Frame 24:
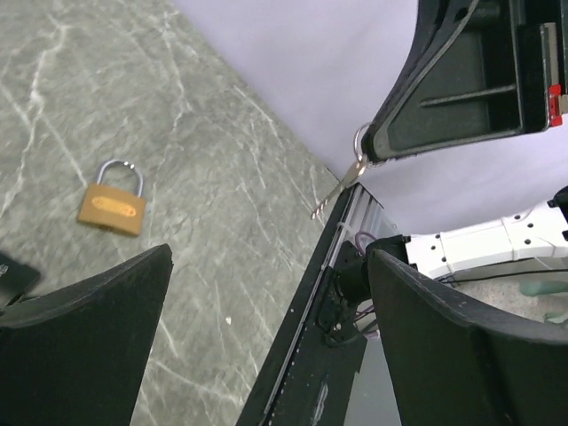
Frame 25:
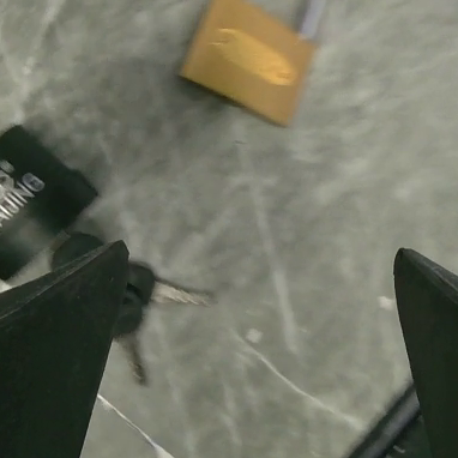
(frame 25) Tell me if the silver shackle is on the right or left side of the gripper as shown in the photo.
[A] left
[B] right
B
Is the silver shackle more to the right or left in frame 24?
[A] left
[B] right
A
